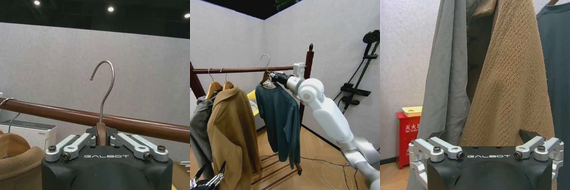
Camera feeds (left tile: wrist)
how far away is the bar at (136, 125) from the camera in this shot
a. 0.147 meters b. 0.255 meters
b. 0.255 meters
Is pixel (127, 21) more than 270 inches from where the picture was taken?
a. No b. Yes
a. No
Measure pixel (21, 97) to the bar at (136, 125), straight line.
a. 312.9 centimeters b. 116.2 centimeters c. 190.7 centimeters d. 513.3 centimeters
c. 190.7 centimeters
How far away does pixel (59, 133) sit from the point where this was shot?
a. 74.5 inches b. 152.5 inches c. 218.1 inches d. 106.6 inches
a. 74.5 inches
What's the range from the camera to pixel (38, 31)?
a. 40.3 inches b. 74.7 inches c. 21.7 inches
b. 74.7 inches
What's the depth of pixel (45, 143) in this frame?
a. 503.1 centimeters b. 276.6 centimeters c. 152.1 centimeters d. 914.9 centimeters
c. 152.1 centimeters
